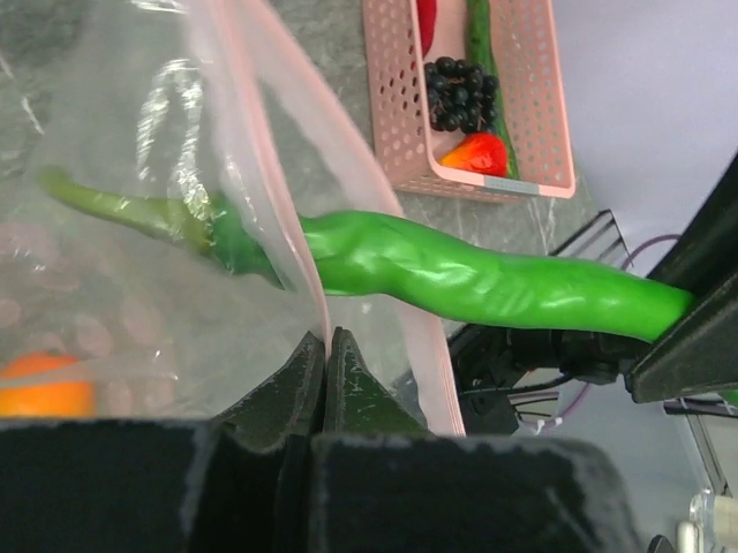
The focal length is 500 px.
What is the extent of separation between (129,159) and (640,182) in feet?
2.059

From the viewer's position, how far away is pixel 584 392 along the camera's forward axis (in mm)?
628

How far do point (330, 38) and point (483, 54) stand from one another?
189 millimetres

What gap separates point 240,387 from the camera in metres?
0.383

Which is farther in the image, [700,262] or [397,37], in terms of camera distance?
[397,37]

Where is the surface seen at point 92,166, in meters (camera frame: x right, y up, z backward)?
(-0.191, 0.076, -0.337)

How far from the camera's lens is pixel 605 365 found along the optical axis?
0.440 m

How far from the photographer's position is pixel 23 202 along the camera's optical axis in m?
0.308

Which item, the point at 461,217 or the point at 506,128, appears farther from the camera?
the point at 506,128

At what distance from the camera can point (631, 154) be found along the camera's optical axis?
665mm

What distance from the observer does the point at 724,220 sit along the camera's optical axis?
15.1 cm

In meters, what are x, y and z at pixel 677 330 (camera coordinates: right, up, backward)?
(0.092, -0.016, -0.150)

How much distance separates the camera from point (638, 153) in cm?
65.9

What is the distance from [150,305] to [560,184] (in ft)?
1.385

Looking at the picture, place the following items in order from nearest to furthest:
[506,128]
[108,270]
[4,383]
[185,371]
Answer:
[4,383], [108,270], [185,371], [506,128]

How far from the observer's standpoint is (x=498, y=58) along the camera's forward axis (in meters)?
0.597

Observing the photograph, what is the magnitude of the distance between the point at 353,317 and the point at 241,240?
0.323 meters

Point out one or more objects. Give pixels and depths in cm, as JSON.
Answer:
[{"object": "pepper", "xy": [467, 277], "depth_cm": 13.1}, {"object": "pink zipper strip", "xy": [265, 173], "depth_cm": 11.9}, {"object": "strawberry", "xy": [479, 153], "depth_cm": 50.0}]
